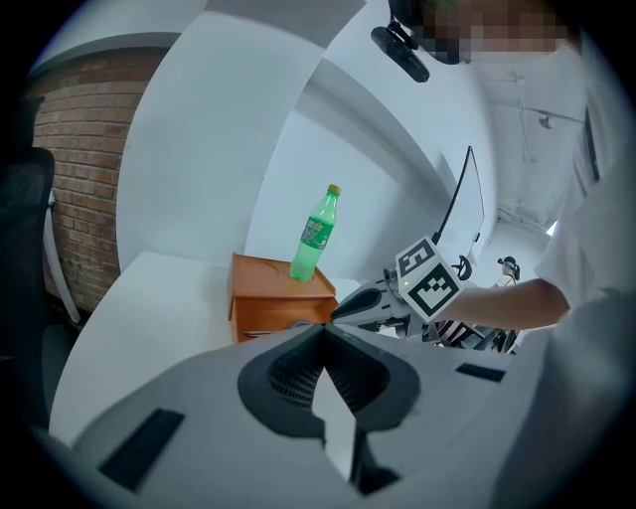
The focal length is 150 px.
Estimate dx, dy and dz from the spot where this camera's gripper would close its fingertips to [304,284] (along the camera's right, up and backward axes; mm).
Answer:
(-45, -27, -256)

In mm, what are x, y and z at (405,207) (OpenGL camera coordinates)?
(584, 307, -910)

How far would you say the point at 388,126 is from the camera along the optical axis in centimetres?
52.9

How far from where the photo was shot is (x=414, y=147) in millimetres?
581

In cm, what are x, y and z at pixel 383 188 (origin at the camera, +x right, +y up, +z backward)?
(35.7, 36.1, -76.8)

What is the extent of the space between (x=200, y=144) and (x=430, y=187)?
1.319m

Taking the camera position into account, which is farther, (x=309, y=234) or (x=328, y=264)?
(x=328, y=264)

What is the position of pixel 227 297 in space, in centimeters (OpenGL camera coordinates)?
(-21.3, -10.4, -30.6)

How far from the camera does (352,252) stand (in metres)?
0.884

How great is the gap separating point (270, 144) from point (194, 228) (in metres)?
0.299

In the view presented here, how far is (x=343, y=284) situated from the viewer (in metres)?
0.614

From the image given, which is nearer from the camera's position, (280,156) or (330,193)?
(330,193)

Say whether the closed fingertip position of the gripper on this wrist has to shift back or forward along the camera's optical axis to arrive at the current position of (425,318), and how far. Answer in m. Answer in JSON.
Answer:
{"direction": "forward", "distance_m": 0.049}

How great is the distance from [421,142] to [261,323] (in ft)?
3.143

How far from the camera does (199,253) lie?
1.174 feet

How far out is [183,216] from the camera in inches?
12.03

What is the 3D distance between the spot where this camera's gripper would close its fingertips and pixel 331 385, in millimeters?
204

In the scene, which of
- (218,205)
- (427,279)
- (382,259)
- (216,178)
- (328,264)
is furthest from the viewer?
(382,259)

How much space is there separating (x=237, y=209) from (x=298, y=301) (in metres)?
0.288

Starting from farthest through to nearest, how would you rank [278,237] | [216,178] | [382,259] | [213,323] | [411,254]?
[382,259] > [278,237] > [216,178] > [213,323] > [411,254]

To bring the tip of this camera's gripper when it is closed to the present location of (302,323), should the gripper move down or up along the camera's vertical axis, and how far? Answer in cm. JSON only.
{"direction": "down", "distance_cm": 10.7}

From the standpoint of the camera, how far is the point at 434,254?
5.83 inches

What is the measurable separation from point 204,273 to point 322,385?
0.372m

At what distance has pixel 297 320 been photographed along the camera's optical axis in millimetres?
324

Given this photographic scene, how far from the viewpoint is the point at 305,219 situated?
664 millimetres

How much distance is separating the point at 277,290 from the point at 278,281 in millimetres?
34

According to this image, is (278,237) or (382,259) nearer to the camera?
(278,237)
